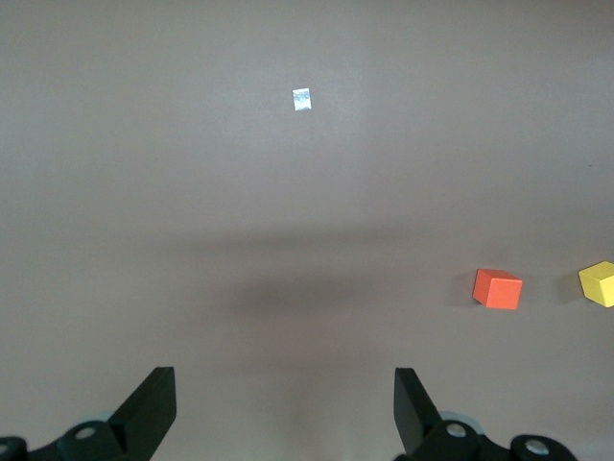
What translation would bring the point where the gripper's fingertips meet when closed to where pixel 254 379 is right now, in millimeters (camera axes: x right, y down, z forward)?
(-85, 189, 478)

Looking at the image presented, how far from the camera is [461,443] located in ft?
0.323

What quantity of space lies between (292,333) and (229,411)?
186 mm

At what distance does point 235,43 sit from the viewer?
52.8 centimetres

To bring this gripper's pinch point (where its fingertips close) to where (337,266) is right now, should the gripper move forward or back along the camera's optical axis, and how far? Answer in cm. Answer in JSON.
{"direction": "forward", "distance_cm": 44.1}

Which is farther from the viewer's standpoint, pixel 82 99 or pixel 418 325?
pixel 418 325

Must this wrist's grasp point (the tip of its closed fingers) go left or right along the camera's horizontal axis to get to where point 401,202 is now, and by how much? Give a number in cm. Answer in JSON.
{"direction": "right", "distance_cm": 15.5}

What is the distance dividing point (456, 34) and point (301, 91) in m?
0.239

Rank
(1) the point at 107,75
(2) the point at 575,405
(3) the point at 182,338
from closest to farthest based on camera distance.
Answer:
(1) the point at 107,75 → (3) the point at 182,338 → (2) the point at 575,405

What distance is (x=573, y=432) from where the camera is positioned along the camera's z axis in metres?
0.690

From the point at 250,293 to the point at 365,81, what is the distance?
0.373 meters

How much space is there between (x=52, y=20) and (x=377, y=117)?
47.8cm

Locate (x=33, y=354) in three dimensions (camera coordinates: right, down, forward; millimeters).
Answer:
(-464, 202, 618)

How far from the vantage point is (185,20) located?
1.705 feet

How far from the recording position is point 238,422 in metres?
0.659

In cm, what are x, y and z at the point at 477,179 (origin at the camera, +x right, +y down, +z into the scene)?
(26.4, -8.7, 58.3)

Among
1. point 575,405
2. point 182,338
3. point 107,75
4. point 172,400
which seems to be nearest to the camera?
point 172,400

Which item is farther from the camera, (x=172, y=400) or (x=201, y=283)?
(x=201, y=283)

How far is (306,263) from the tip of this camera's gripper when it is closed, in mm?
438

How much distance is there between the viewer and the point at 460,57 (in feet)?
1.784

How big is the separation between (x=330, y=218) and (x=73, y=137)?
0.404 m

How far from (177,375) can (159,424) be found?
55.5 cm

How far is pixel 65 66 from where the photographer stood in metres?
0.527

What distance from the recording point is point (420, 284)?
61.7 cm

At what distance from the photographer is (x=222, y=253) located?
59.3 cm

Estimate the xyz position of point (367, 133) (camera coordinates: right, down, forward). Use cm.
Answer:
(8.8, -15.3, 56.2)

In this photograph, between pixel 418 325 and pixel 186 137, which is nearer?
pixel 186 137
